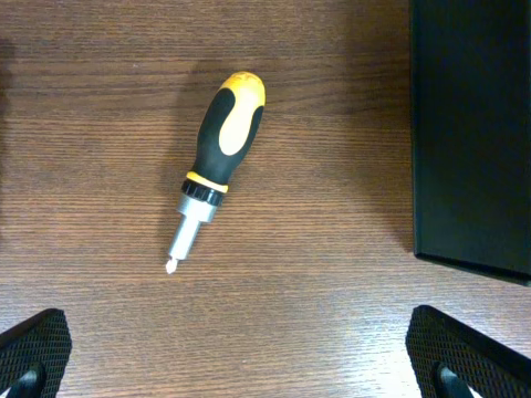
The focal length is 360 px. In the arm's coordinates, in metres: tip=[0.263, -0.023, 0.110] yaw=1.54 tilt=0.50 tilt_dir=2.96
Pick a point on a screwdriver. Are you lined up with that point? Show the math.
Screwdriver: at (233, 114)
Going straight down, the gripper lands at: (222, 263)
Offset right in the image ≈ 0.005 m
Offset up in the image ≈ 0.081 m
Image right, in the arm's axes = (cos(yaw), sin(yaw)) = (cos(1.54), sin(1.54)) = (0.031, 1.000)
Image up, in the arm's axes = (-sin(yaw), cos(yaw)) = (-1.000, 0.031)
Move = offset right × image right + offset up × image up = 0.005 × (0.031, 1.000) + 0.081 × (-1.000, 0.031) = (-0.081, 0.008) m
Goal = tip + move = (0.263, -0.023) + (-0.081, 0.008) = (0.182, -0.015) m
Length of the move = √((-0.081)² + 0.008²) = 0.081 m
Lined up (within 0.02 m)? 0.081 ≥ 0.02, so no
